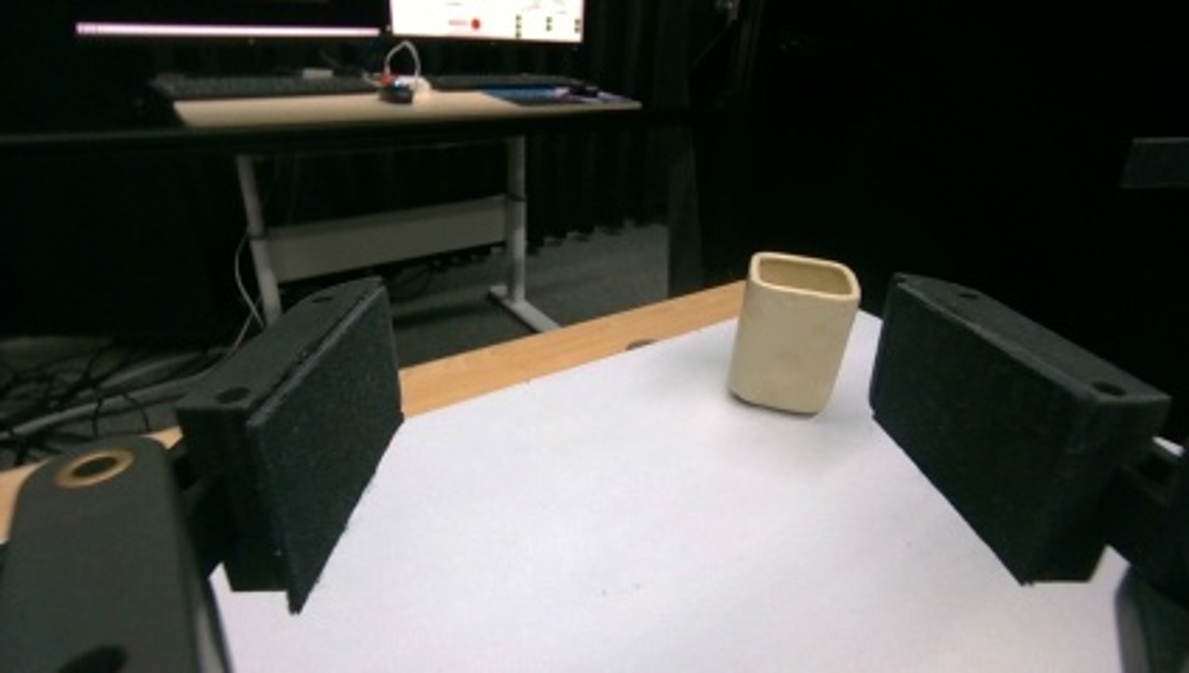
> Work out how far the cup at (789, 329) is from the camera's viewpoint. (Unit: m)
0.455 m.
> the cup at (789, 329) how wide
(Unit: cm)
8.0 cm.
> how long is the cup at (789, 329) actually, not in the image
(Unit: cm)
12.7 cm.
